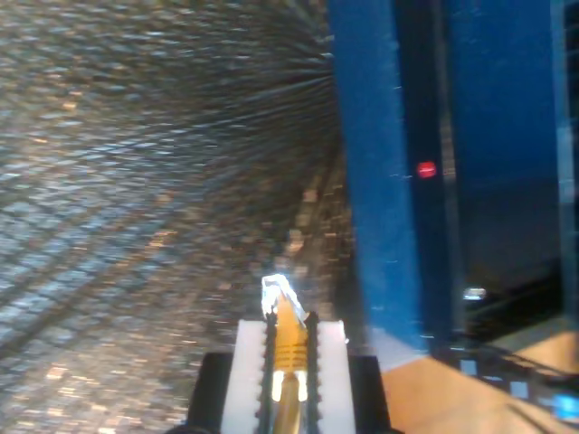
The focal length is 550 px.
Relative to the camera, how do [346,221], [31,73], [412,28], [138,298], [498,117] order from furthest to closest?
[498,117], [412,28], [346,221], [138,298], [31,73]

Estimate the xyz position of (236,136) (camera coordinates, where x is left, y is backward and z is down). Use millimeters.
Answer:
(33, -305, -43)

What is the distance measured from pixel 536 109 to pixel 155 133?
0.33m

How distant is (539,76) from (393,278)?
0.710 feet

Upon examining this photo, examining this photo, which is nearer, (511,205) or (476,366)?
(476,366)

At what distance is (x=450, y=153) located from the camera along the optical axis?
393mm

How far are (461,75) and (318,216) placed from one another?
185 millimetres

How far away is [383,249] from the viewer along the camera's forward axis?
0.41 m

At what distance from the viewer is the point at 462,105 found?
0.43 m

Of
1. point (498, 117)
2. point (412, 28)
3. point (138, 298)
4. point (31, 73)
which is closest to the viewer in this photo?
point (31, 73)

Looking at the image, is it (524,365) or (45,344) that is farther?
(524,365)

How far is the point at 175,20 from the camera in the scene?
0.28 metres

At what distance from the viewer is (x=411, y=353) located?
426 mm

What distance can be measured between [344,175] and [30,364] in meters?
0.20

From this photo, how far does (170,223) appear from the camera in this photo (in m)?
0.29

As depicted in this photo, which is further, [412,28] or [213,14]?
[412,28]

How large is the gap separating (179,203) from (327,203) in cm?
9.3

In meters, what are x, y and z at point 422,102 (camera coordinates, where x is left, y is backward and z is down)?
(-0.089, -0.391, -0.079)

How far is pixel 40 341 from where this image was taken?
26.5 cm

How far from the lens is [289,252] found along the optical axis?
32.6 cm

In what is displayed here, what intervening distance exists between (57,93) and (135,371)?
0.471ft

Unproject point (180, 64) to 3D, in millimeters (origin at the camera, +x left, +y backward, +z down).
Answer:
(60, -286, -78)

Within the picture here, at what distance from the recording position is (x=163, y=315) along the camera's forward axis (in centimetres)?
29.2
